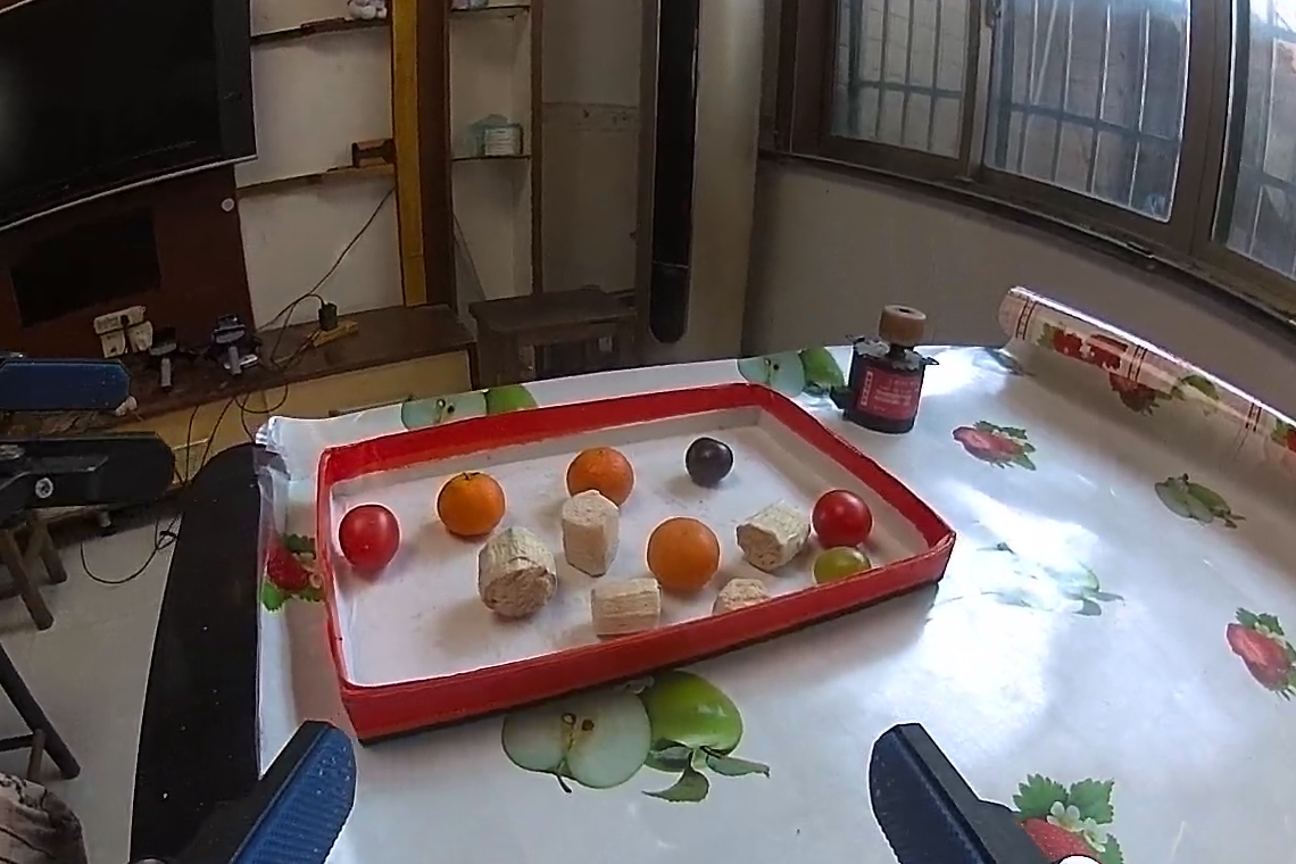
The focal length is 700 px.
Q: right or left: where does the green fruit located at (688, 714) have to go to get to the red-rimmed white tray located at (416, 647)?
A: Left.
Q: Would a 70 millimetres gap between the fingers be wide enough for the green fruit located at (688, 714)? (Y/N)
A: Y.
